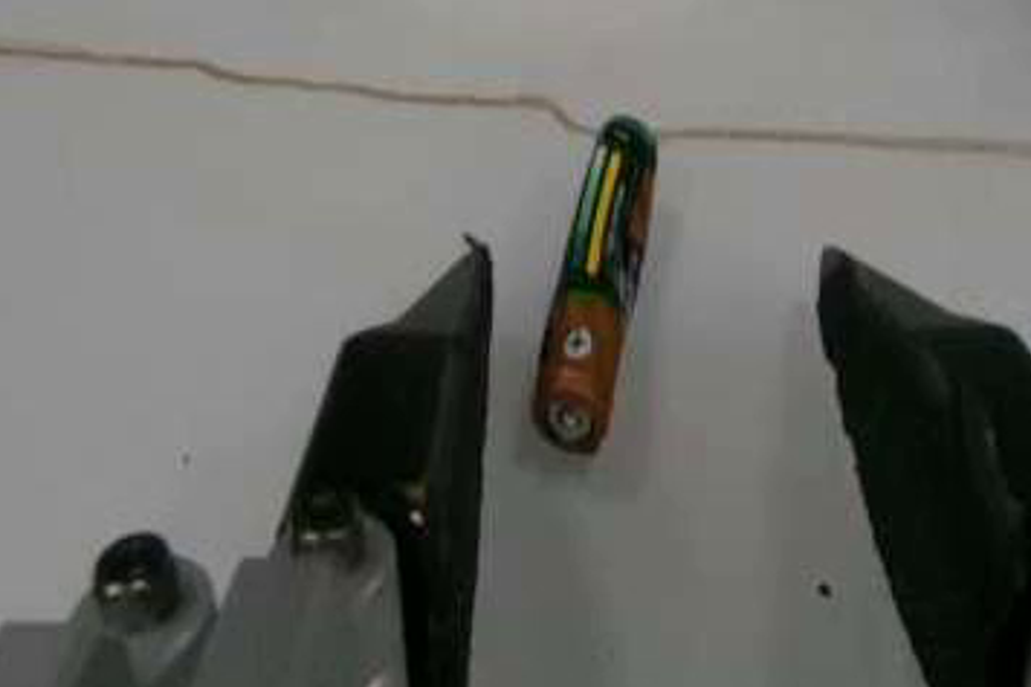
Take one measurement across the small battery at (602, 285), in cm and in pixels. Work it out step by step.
Physical size ≈ 1.1 cm
Opposite edges: (559, 276), (635, 292)
Size in the image = √((635 − 559)² + (292 − 276)²) = 78 px
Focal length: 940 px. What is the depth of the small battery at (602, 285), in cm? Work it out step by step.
Distance = focal length × physical size / size in the image = 940 × 1.1 / 78 = 13.3 cm
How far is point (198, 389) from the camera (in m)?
0.135
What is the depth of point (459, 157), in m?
0.157
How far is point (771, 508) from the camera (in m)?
0.115
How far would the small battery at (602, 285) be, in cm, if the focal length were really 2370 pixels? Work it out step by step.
Distance = focal length × physical size / size in the image = 2370 × 1.1 / 78 = 33.4 cm
